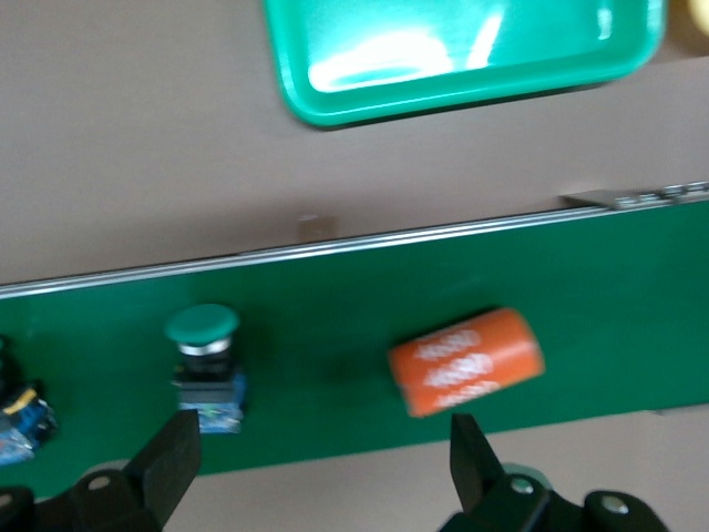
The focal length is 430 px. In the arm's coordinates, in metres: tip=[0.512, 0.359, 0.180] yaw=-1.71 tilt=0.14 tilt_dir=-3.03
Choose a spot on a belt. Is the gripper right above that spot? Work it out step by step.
Belt: pixel (332, 321)
Spot straight below the gripper: (331, 316)
Offset right in the image ≈ 0.001 m
Offset up in the image ≈ -0.004 m
Image right, in the arm's axes = (cos(yaw), sin(yaw)) = (cos(-1.71), sin(-1.71)) = (-0.139, -0.990)
Image up, in the arm's axes = (-sin(yaw), cos(yaw)) = (0.990, -0.139)
Move = offset right × image right + offset up × image up = 0.001 × (-0.139, -0.990) + (-0.004) × (0.990, -0.139) = (-0.004, 0.000) m
Goal = tip + move = (0.512, 0.359) + (-0.004, 0.000) = (0.508, 0.359) m
Length of the move = √((-0.004)² + 0.000²) = 0.004 m
Lined up (within 0.02 m)? 0.004 < 0.02, so yes
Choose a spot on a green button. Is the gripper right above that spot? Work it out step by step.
Green button: pixel (204, 355)
Spot straight below the gripper: (331, 316)
Offset right in the image ≈ -0.077 m
Offset up in the image ≈ -0.015 m
Image right, in the arm's axes = (cos(yaw), sin(yaw)) = (cos(-1.71), sin(-1.71)) = (-0.139, -0.990)
Image up, in the arm's axes = (-sin(yaw), cos(yaw)) = (0.990, -0.139)
Move = offset right × image right + offset up × image up = -0.077 × (-0.139, -0.990) + (-0.015) × (0.990, -0.139) = (-0.004, 0.078) m
Goal = tip + move = (0.512, 0.359) + (-0.004, 0.078) = (0.508, 0.437) m
Length of the move = √((-0.004)² + 0.078²) = 0.078 m
Lined up (within 0.02 m)? 0.078 ≥ 0.02, so no
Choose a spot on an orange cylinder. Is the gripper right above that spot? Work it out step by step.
Orange cylinder: pixel (466, 359)
Spot straight below the gripper: (331, 316)
Offset right in the image ≈ 0.082 m
Offset up in the image ≈ -0.022 m
Image right, in the arm's axes = (cos(yaw), sin(yaw)) = (cos(-1.71), sin(-1.71)) = (-0.139, -0.990)
Image up, in the arm's axes = (-sin(yaw), cos(yaw)) = (0.990, -0.139)
Move = offset right × image right + offset up × image up = 0.082 × (-0.139, -0.990) + (-0.022) × (0.990, -0.139) = (-0.033, -0.078) m
Goal = tip + move = (0.512, 0.359) + (-0.033, -0.078) = (0.479, 0.281) m
Length of the move = √((-0.033)² + (-0.078)²) = 0.085 m
Lined up (within 0.02 m)? 0.085 ≥ 0.02, so no
